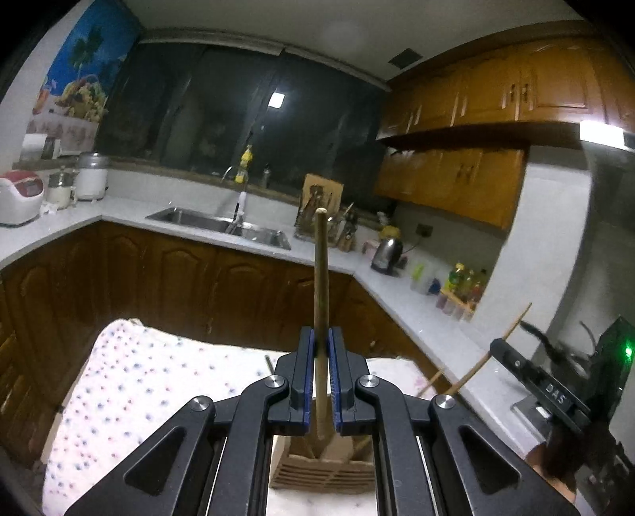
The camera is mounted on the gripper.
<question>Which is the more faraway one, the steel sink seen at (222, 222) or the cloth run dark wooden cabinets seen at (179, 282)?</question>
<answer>steel sink</answer>
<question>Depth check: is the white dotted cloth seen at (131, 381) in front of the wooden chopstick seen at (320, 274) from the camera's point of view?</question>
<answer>Nope</answer>
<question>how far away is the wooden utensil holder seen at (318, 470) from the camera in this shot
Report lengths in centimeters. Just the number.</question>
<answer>21.5</answer>
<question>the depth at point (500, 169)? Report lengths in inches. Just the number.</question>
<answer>30.6</answer>
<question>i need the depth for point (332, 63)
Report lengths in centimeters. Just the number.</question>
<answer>144.1</answer>
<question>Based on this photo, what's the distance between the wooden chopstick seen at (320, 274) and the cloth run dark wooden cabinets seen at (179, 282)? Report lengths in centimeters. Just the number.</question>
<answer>122.5</answer>
